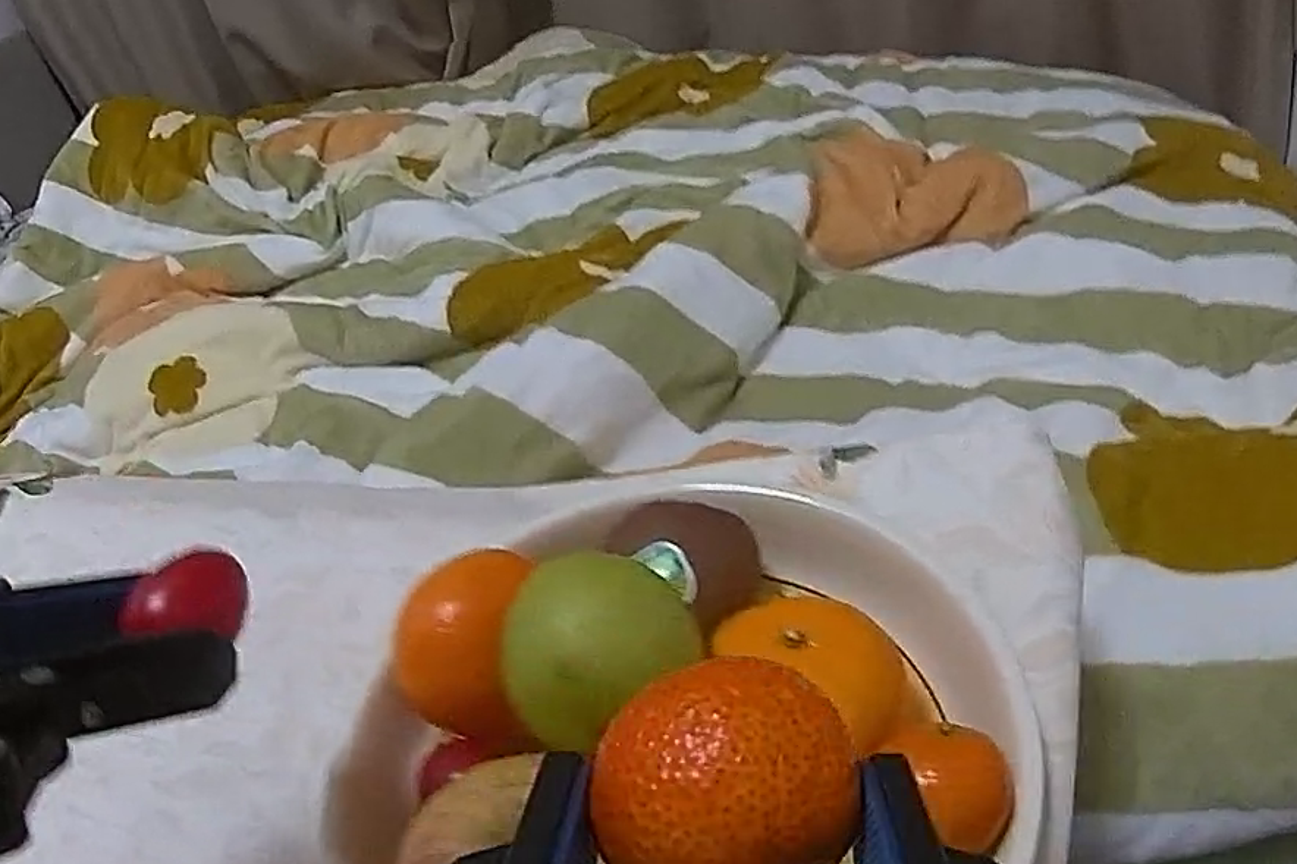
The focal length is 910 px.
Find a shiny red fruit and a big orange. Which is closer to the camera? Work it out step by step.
Shiny red fruit: pixel (198, 590), depth ≈ 17.3 cm
Big orange: pixel (451, 622), depth ≈ 24.8 cm
Compare the depths: 17.3 < 24.8
Answer: shiny red fruit
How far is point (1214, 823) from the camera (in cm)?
38.1
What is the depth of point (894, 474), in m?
0.331
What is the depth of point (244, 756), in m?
0.292
